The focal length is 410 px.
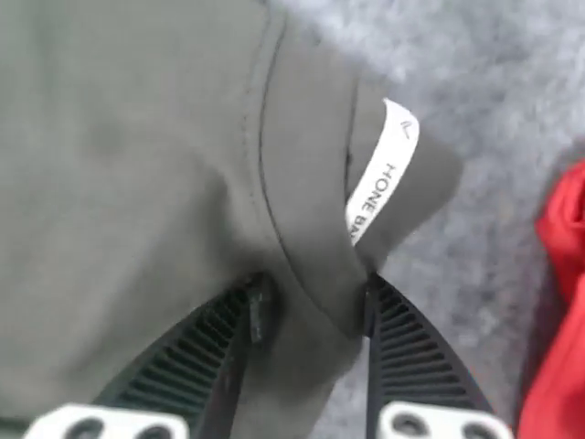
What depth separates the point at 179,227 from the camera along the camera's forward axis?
11.7 centimetres

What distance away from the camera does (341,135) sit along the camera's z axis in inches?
4.65

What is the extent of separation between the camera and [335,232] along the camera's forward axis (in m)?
0.118

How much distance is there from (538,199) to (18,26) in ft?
0.516

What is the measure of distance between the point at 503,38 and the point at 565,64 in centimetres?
2.3

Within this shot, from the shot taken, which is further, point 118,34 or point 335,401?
point 335,401

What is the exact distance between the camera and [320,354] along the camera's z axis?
12.7cm

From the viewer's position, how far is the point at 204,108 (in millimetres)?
114

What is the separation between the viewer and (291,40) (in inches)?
4.43

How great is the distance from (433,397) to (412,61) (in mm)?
88

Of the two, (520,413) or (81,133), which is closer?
(81,133)

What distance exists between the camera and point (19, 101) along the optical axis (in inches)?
4.27

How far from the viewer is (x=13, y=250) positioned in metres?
0.114

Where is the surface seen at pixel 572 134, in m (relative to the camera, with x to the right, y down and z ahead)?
(0.086, -0.027, 0.131)

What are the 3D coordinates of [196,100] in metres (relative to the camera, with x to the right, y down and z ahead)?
(-0.029, -0.033, 0.114)
